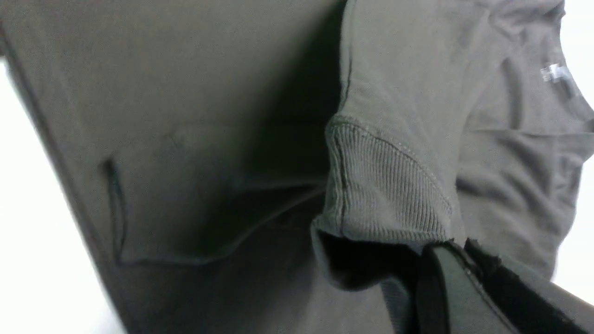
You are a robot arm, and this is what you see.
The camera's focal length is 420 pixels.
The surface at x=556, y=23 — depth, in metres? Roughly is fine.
0.61 metres
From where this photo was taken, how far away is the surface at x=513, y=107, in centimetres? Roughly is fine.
53 centimetres
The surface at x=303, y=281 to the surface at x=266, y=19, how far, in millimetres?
243 millimetres
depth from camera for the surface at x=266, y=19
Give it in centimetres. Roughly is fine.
40 centimetres
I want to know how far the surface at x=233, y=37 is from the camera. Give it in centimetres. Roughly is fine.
37 centimetres
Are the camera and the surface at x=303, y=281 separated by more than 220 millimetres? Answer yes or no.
Yes
